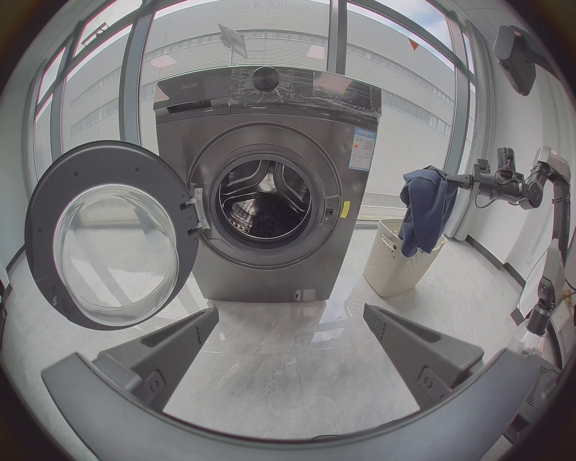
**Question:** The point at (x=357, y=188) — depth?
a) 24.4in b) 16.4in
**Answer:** b

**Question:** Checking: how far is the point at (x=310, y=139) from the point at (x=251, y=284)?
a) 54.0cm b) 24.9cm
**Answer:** a

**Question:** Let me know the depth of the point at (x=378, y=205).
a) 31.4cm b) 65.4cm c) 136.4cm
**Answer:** c

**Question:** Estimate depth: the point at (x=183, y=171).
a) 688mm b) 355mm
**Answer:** b

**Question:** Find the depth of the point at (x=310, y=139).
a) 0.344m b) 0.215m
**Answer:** a

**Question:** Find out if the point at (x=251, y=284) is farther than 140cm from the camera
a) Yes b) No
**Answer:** b

